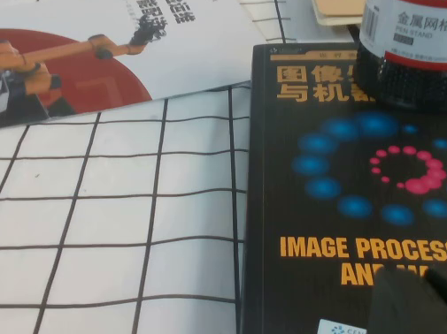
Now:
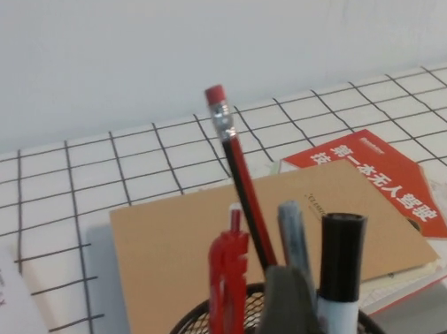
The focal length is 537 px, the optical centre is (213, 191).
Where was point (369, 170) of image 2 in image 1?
out of view
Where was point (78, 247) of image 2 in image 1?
out of view
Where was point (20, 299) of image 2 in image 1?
[229, 0]
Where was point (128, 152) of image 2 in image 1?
out of view
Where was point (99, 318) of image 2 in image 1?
[288, 18]
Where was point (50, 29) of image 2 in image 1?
out of view
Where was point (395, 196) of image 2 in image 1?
out of view
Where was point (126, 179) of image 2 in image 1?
out of view
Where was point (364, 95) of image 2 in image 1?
out of view
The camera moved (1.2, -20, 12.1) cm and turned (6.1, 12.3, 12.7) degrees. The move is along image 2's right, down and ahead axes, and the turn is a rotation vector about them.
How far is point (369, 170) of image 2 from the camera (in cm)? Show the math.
Same point in image 1: out of view, so can't triangulate
Depth by eye ≈ 47.2 cm
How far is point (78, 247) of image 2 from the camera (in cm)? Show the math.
Same point in image 1: out of view, so can't triangulate
Depth by eye ≈ 46.4 cm
